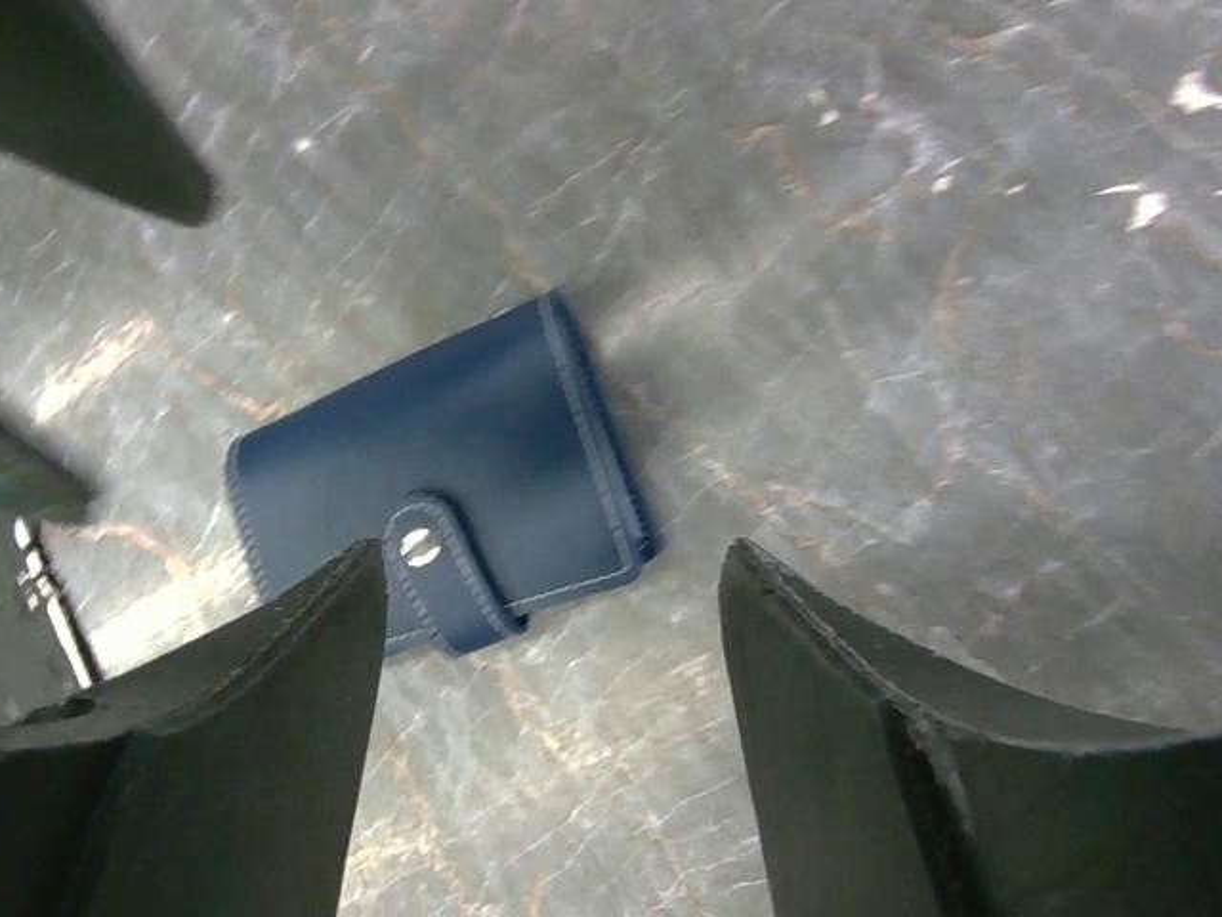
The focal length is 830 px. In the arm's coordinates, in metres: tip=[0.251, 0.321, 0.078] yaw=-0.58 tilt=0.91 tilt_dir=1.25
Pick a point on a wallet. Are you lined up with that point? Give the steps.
Wallet: pixel (455, 459)
Spot straight below the gripper: (628, 524)
Error right in the image ≈ -0.044 m
Error up in the image ≈ 0.016 m
Image right, in the arm's axes = (cos(yaw), sin(yaw)) = (cos(-0.58), sin(-0.58)) = (0.836, -0.548)
Image up, in the arm's axes = (-sin(yaw), cos(yaw)) = (0.548, 0.836)
Move = error right * image right + error up * image up = -0.044 * (0.836, -0.548) + 0.016 * (0.548, 0.836) = (-0.028, 0.037) m
New position = tip + move = (0.251, 0.321) + (-0.028, 0.037) = (0.223, 0.358) m
Distance to move = sqrt((-0.028)^2 + 0.037^2) = 0.046 m
Lined up (within 0.02 m)? 0.046 >= 0.02, so no
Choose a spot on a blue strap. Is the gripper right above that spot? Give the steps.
Blue strap: pixel (438, 577)
Spot straight below the gripper: (628, 524)
Error right in the image ≈ -0.048 m
Error up in the image ≈ -0.015 m
Image right, in the arm's axes = (cos(yaw), sin(yaw)) = (cos(-0.58), sin(-0.58)) = (0.836, -0.548)
Image up, in the arm's axes = (-sin(yaw), cos(yaw)) = (0.548, 0.836)
Move = error right * image right + error up * image up = -0.048 * (0.836, -0.548) + (-0.015) * (0.548, 0.836) = (-0.048, 0.014) m
New position = tip + move = (0.251, 0.321) + (-0.048, 0.014) = (0.203, 0.335) m
Distance to move = sqrt((-0.048)^2 + 0.014^2) = 0.050 m
Lined up (within 0.02 m)? 0.050 >= 0.02, so no
